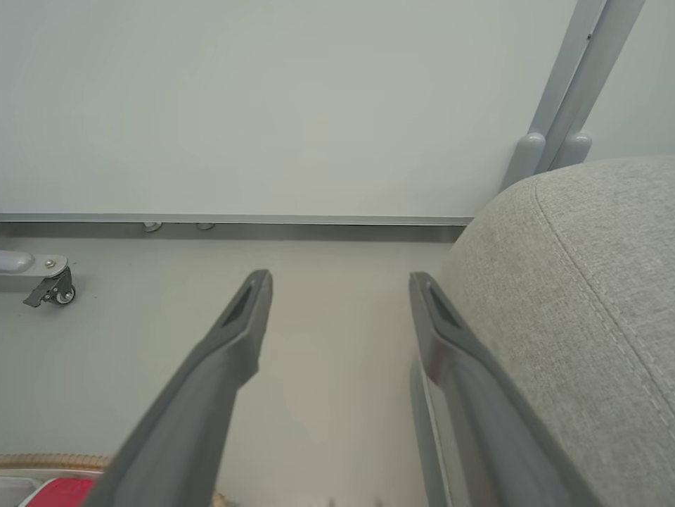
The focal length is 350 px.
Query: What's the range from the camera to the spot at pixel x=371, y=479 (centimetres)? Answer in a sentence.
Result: The spot at pixel x=371, y=479 appears at a camera distance of 38.9 cm.
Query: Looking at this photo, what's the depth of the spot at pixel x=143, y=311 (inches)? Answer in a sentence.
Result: From the lens, the spot at pixel x=143, y=311 is about 21.6 in away.
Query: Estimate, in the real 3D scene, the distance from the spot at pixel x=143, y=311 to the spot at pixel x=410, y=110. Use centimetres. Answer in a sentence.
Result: The direct distance between the spot at pixel x=143, y=311 and the spot at pixel x=410, y=110 works out to 51.4 cm.
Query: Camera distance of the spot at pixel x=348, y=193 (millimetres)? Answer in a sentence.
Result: From the lens, the spot at pixel x=348, y=193 is about 565 mm away.
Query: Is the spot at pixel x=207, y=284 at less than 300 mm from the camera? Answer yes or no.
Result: no
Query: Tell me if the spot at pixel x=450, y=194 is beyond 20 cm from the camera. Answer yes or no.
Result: yes
